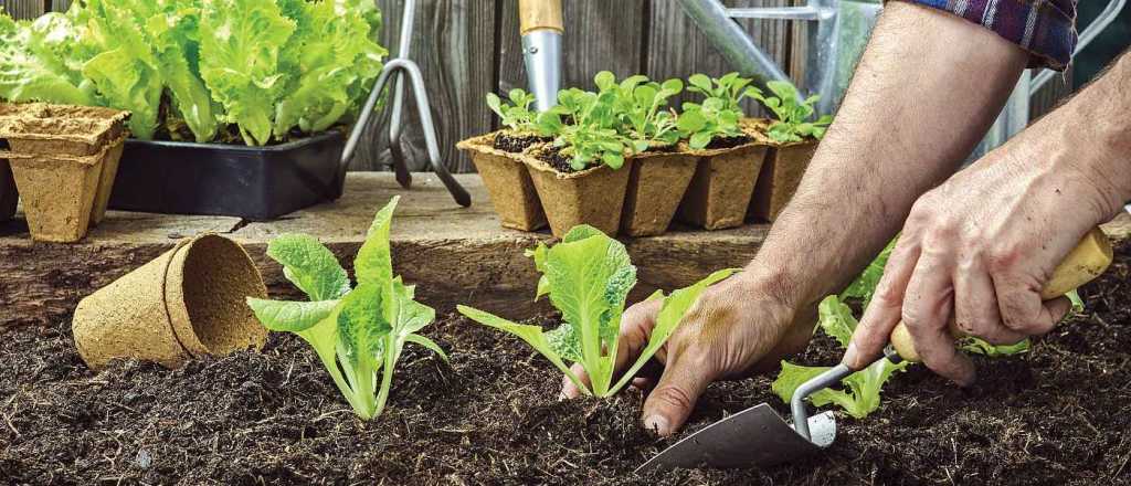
Which has the larger distance to the camera, the seedling tray @ (230, 177) or the empty peat pot @ (176, 306)?
the seedling tray

In the real world which is larger: the green plant foliage @ (592, 307) or the garden trowel @ (820, 429)?
the garden trowel

Please estimate the real-world length of the empty peat pot @ (176, 306), taking its longest visible dimension. Measure in inches.
approx. 4.5 in

